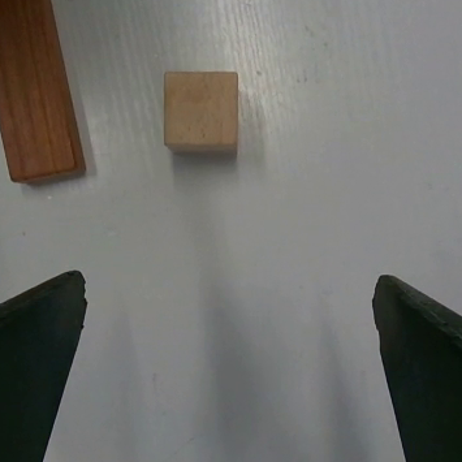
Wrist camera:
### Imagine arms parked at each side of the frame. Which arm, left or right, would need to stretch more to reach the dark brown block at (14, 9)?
right

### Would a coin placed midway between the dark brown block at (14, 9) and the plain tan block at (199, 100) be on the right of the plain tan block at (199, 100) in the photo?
no

